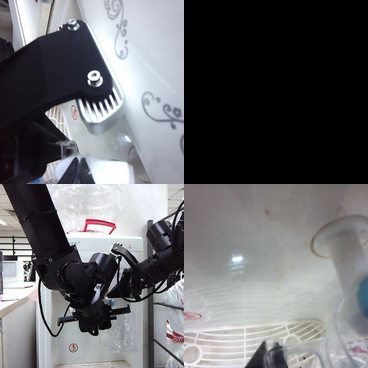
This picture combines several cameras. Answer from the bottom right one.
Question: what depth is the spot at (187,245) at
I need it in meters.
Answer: 0.086 m

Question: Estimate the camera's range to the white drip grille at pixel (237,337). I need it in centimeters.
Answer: 22.9 cm

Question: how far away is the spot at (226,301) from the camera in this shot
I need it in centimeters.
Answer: 15.6 cm

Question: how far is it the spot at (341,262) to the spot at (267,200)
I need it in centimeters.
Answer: 5.6 cm

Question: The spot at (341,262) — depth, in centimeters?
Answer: 9.9 cm

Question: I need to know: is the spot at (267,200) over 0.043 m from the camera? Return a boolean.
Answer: true

